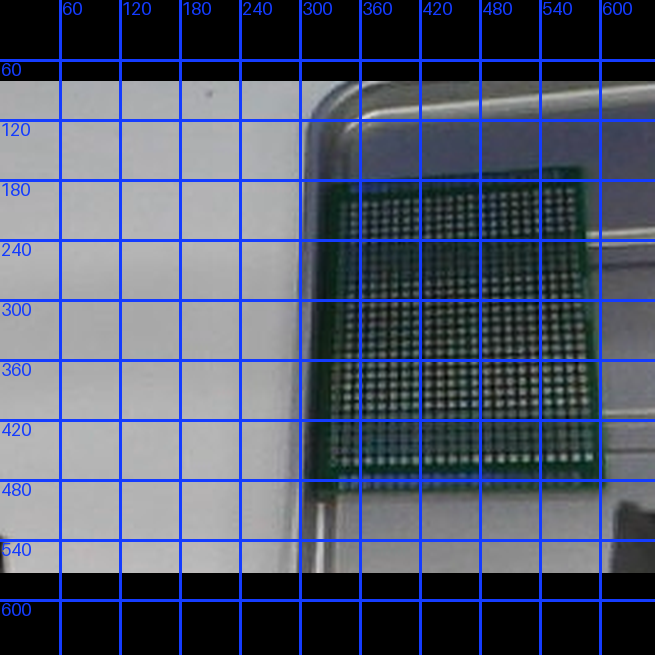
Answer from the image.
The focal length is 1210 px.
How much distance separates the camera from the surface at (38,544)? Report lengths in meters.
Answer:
Looks like 0.270 m.
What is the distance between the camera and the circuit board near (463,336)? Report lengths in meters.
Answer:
Approximately 0.272 m.
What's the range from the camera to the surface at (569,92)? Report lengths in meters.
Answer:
Maybe 0.298 m.
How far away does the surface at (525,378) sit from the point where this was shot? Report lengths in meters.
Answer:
About 0.265 m.
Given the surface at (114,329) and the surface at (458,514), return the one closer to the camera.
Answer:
The surface at (458,514) is closer.
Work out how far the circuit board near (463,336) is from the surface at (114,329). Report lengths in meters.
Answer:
Roughly 0.084 m.
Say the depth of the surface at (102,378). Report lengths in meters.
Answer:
Looks like 0.287 m.
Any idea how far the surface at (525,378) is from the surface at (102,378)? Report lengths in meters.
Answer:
~0.099 m
